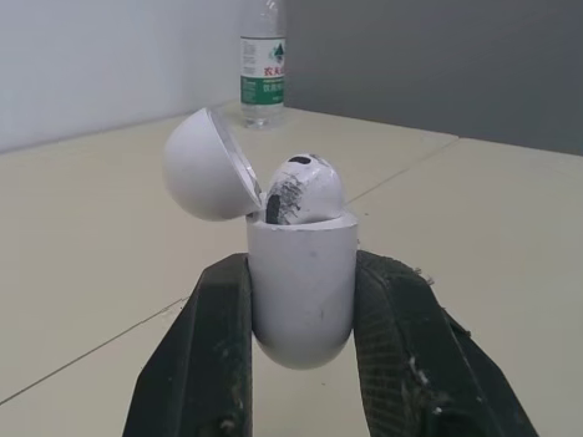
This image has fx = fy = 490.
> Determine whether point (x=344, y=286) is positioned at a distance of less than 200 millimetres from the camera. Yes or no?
yes
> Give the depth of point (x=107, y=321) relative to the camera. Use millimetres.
281
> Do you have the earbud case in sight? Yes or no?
yes
